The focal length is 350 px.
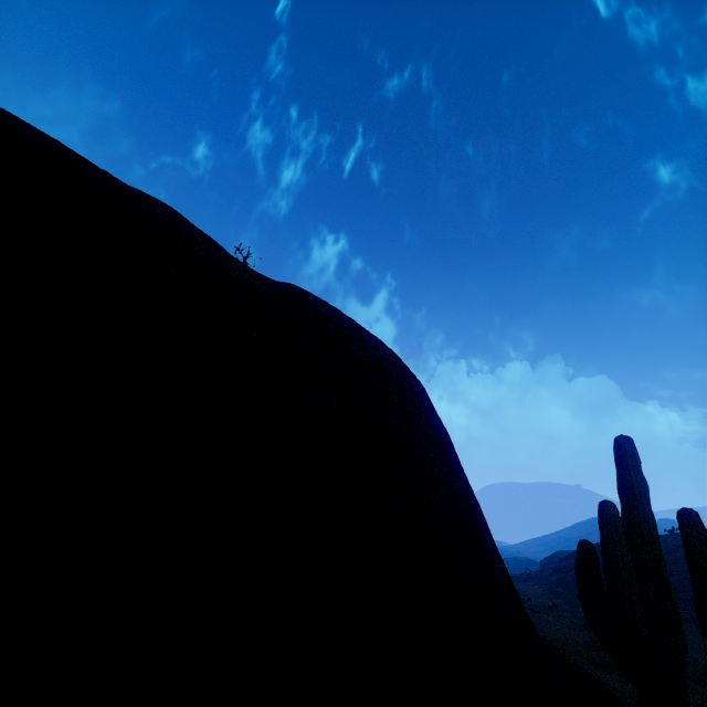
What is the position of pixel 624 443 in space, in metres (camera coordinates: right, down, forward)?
(4.55, 1.51, 5.93)

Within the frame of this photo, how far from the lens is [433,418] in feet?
14.1

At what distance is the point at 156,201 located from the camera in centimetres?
604

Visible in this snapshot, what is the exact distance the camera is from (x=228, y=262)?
249cm

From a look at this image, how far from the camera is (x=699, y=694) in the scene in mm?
8164

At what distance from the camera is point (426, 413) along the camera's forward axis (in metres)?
4.21

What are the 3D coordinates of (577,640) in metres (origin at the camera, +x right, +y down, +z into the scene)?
(7.69, 9.85, 12.15)

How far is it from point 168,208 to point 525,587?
37093 mm

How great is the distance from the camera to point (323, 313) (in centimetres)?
544

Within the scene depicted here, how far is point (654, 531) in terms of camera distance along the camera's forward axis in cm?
523

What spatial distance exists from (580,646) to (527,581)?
28120 millimetres

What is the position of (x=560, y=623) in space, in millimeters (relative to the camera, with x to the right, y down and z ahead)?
(8817, 11497, 15047)

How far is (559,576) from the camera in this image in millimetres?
29172

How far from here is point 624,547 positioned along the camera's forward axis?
4906 mm

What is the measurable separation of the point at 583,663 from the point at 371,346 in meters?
10.8
